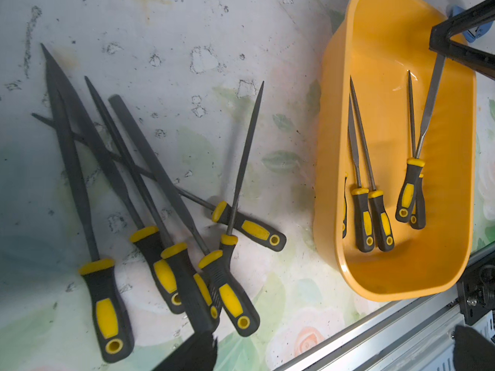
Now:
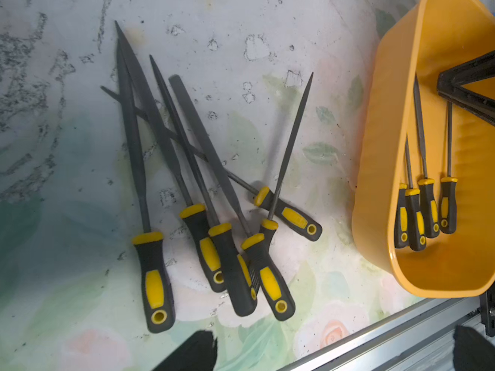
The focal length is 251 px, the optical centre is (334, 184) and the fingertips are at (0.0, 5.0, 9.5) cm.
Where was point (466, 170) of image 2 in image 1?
[432, 164]
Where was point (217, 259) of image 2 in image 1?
[173, 281]
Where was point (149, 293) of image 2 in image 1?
[102, 323]
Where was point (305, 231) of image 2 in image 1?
[267, 243]
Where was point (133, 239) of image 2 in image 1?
[81, 268]
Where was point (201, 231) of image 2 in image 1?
[154, 254]
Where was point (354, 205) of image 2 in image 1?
[315, 211]
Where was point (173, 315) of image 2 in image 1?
[131, 342]
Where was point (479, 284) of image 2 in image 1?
[446, 280]
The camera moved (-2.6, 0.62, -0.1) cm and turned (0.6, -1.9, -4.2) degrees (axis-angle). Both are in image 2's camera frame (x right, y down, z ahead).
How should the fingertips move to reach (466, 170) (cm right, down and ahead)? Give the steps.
Same point in image 1: (432, 164)
Lens distortion: small
Corrected for the turn = (432, 164) rotated by (-0.6, 1.9, 4.2) degrees = (443, 174)
Shift in x = 443 − 466 = -23 px
Pixels from centre = 443 − 334 = 109 px
Depth = (focal length × move right − pixels from centre × move ahead) / shift = (251 × (-2.6) − 109 × (-0.1)) / (-23) = (-652.6 − (-10.9)) / (-23) = -641.7 / (-23) = 27.9 cm
Right of the camera ≈ 14.6 cm
Down from the camera ≈ -1.4 cm
Offset = (right, down, depth) − fingertips = (14.6, -1.4, 27.9) − (0.0, 5.0, 9.5) = (14.6, -6.4, 18.4) cm
Between the fingers? no
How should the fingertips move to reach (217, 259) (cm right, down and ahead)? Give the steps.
Same point in image 1: (173, 281)
Lens distortion: small
Corrected for the turn = (173, 281) rotated by (-0.6, 1.9, 4.2) degrees = (177, 270)
Shift in x = 177 − 217 = -40 px
Pixels from centre = 177 − 334 = -157 px
Depth = (focal length × move right − pixels from centre × move ahead) / shift = (251 × (-2.6) − (-157) × (-0.1)) / (-40) = (-652.6 − 15.7) / (-40) = -668.3 / (-40) = 16.7 cm
Right of the camera ≈ -7.8 cm
Down from the camera ≈ 4.7 cm
Offset = (right, down, depth) − fingertips = (-7.8, 4.7, 16.7) − (0.0, 5.0, 9.5) = (-7.8, -0.3, 7.2) cm
Between the fingers? no
